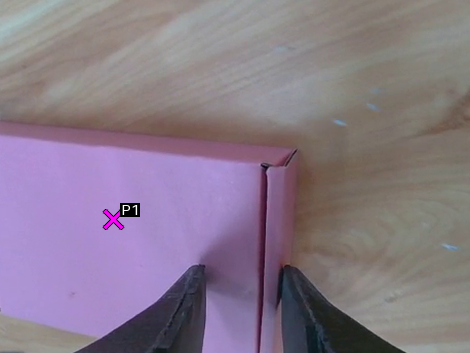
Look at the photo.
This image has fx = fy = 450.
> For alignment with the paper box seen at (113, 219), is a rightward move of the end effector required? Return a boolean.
false
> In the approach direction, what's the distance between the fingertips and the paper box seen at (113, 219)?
0.018 metres
